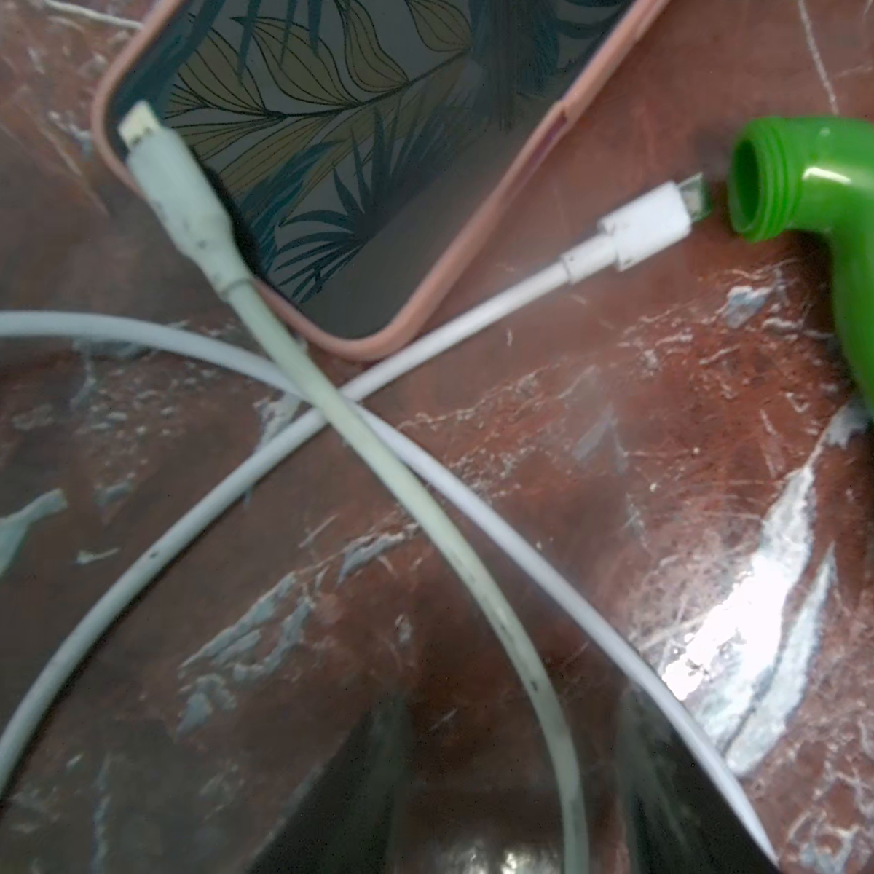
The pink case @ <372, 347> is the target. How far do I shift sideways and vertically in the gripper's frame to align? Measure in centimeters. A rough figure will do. It's 3 centimeters left and 6 centimeters up in the gripper's frame.
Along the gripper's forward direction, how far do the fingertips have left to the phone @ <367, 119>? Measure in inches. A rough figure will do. Roughly 2 inches.
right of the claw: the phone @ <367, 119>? No.
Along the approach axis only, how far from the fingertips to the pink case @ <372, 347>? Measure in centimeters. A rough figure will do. Around 3 centimeters forward.
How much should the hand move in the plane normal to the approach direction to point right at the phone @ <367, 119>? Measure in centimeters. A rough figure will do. In the gripper's frame, pointing the fingers straight at the phone @ <367, 119> calls for a shift of 3 centimeters left and 10 centimeters up.
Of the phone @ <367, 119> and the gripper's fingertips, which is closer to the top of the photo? The phone @ <367, 119> is closer to the top edge than the gripper's fingertips.
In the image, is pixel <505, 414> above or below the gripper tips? Pixel <505, 414> appears above the gripper tips in the image.
